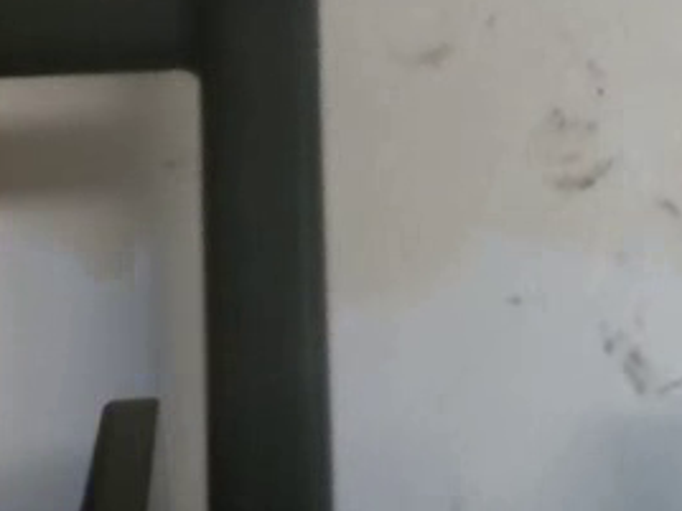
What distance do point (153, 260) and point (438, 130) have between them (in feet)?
0.166

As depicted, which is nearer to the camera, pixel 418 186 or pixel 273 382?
pixel 273 382

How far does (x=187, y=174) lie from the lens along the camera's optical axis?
25.0cm

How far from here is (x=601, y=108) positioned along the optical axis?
24.8 cm

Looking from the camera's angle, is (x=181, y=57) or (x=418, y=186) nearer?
(x=181, y=57)

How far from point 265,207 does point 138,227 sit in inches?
2.80

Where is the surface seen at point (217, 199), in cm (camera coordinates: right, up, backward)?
(-1.5, 0.7, -18.4)

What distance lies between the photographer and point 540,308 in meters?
0.246

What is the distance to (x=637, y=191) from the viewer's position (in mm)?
246

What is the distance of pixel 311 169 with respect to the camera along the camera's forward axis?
18.6 centimetres

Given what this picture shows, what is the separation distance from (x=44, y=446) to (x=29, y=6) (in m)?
0.088

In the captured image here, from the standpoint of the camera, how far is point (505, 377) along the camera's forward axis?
245mm

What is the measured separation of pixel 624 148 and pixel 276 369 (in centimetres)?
9.0

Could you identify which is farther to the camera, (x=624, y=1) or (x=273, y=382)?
(x=624, y=1)

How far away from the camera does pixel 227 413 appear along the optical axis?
0.181 metres

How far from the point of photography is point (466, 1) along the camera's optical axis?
0.821 feet

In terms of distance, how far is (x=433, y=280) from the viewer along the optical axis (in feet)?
0.810

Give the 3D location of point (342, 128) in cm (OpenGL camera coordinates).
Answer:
(0.0, 2.1, -25.0)

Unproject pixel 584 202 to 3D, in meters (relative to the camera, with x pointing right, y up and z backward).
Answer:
(0.038, 0.009, -0.247)

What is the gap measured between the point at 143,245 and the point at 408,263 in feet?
0.141
